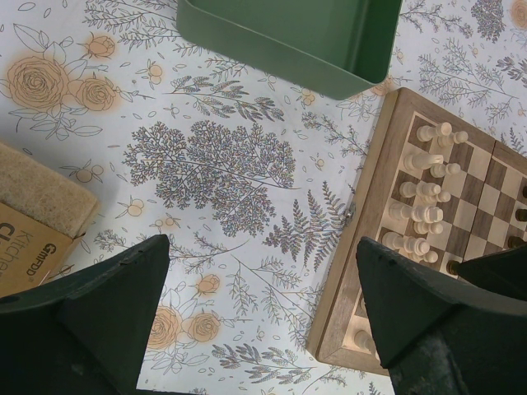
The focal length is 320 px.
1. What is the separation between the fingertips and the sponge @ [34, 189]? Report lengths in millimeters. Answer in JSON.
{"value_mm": 157}
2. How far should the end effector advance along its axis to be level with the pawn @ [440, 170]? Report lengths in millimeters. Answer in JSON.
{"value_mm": 158}
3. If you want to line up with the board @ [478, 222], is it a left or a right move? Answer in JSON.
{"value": "right"}
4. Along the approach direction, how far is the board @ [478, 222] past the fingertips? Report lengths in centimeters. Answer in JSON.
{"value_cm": 13.6}
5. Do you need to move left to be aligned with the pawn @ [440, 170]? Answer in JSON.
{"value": false}
